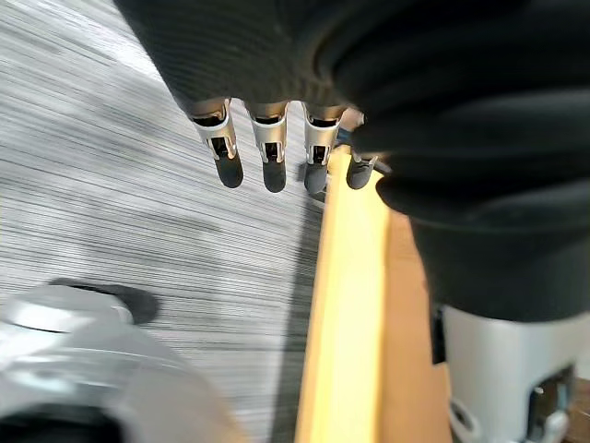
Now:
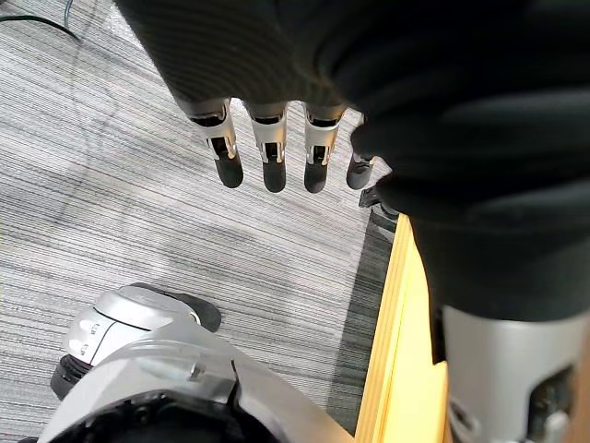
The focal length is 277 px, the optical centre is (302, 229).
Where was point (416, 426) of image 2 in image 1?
[352, 378]
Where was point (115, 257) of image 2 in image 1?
[26, 252]
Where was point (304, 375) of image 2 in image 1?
[250, 348]
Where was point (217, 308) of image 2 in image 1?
[152, 296]
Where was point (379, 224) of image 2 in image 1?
[317, 198]
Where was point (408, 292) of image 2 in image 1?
[341, 259]
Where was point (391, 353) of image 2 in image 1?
[327, 316]
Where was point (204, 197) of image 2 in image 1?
[125, 180]
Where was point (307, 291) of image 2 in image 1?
[248, 268]
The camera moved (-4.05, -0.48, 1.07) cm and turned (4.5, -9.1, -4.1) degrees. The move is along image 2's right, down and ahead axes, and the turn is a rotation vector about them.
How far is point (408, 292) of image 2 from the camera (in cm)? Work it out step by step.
In image 1: (341, 259)
Lens distortion: small
With the camera's turn undone = (341, 259) rotated by (-4.5, 9.1, 4.1) degrees = (385, 287)
Disparity in x = 385 - 408 = -23 px
Pixels from centre = 385 - 302 = 83 px
Depth = (focal length * move right - pixels from centre * move ahead) / disparity = (277 * (-4.05) - 83 * 1.07) / (-23) = (-1121.85 - 88.81) / (-23) = -1210.66 / (-23) = 52.6 cm
